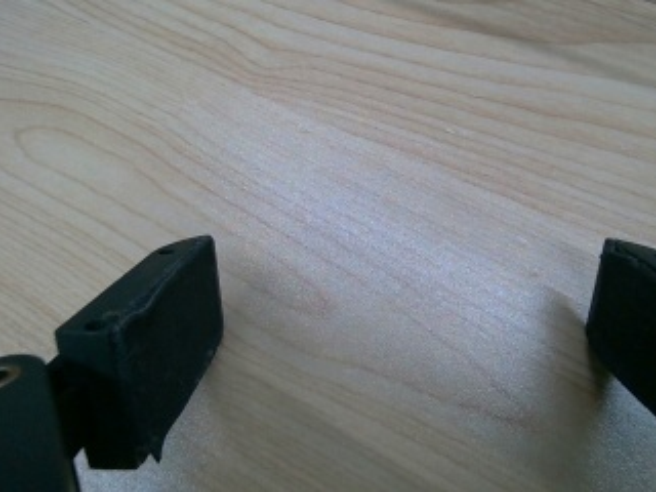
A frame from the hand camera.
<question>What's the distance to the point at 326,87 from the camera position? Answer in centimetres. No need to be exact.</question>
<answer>Relative to the camera, the point at 326,87 sits at a depth of 13 cm.</answer>
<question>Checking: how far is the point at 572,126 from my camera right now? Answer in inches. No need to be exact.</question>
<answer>The range from the camera to the point at 572,126 is 5 in.</answer>
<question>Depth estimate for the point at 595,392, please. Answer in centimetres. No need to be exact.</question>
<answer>The z-distance from the camera to the point at 595,392 is 9 cm.</answer>
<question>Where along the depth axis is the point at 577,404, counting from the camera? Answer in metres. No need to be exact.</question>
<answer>Along the camera's viewing axis, the point at 577,404 is 0.09 m out.</answer>
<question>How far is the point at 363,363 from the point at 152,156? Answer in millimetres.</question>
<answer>The 3D distance between the point at 363,363 and the point at 152,156 comes to 81 mm.</answer>
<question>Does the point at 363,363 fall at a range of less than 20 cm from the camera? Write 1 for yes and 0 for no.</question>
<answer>1</answer>
